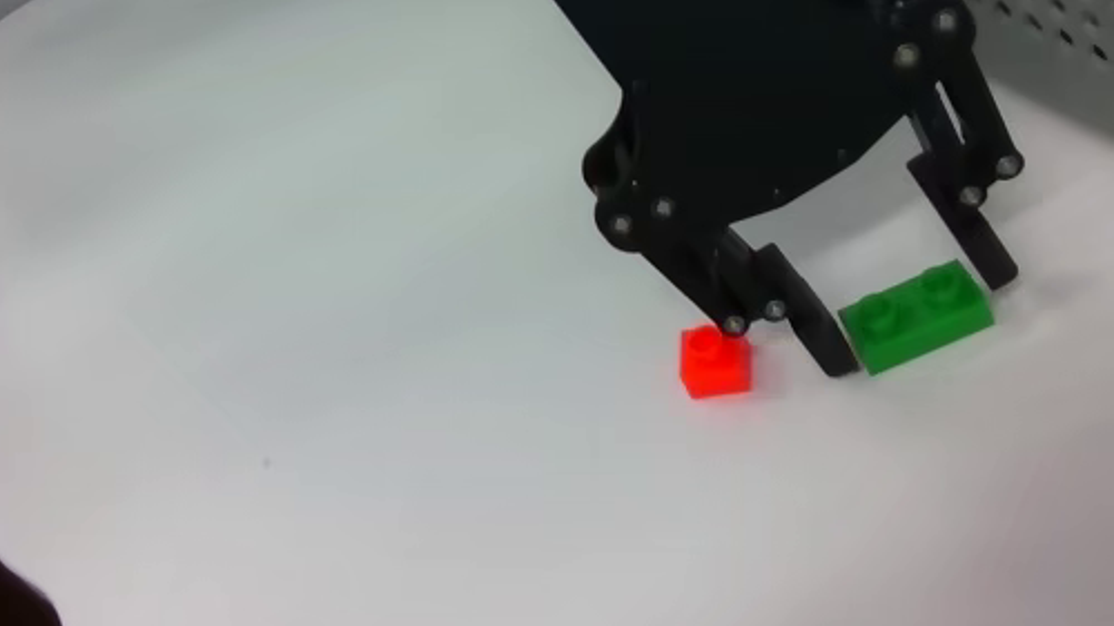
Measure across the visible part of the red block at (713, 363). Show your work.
Real size ~ 1.7 cm
Endpoints: (680, 363), (751, 363)
Size in pixels = 751 - 680 = 71 px
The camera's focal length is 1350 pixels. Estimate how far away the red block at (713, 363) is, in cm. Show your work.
Depth = focal length * real size / size in pixels = 1350 * 1.7 / 71 = 32.3 cm
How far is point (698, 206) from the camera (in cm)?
29.0
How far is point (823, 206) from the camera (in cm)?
37.2
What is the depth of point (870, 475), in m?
0.307
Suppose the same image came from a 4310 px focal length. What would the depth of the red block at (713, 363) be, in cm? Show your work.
Depth = focal length * real size / size in pixels = 4310 * 1.7 / 71 = 103.2 cm
